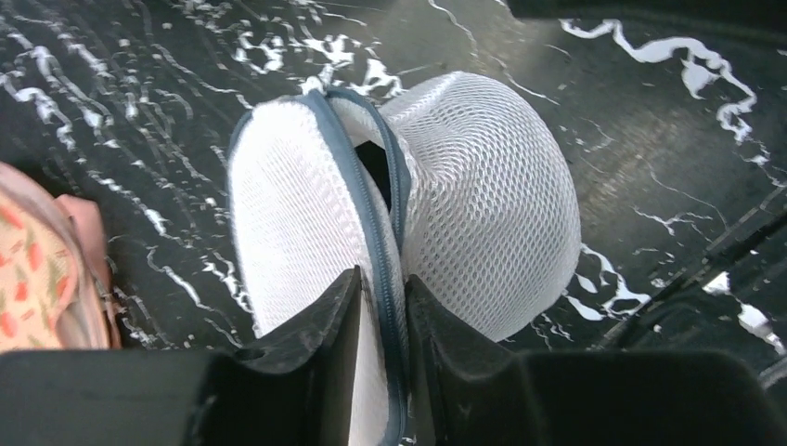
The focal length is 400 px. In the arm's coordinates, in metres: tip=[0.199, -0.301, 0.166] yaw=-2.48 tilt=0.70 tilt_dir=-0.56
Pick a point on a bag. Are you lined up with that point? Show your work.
Bag: pixel (476, 231)
Spot straight below the gripper: (443, 208)
Gap right in the picture ≈ 0.032 m
Gap up in the picture ≈ 0.015 m, after correcting for the viewing angle (in raw pixels, the point is below the landing spot)
Picture right, in the arm's axes = (cos(yaw), sin(yaw)) = (cos(-2.48), sin(-2.48)) = (-0.789, -0.614)
Picture up, in the arm's axes = (-sin(yaw), cos(yaw)) = (0.614, -0.789)
Move = gap right × picture right + gap up × picture up = 0.032 × (-0.789, -0.614) + 0.015 × (0.614, -0.789) = (-0.016, -0.031) m
New position = tip + move = (0.199, -0.301) + (-0.016, -0.031) = (0.183, -0.332) m
Length of the move = √((-0.016)² + (-0.031)²) = 0.035 m
Lined up (within 0.02 m)? 0.035 ≥ 0.02, so no
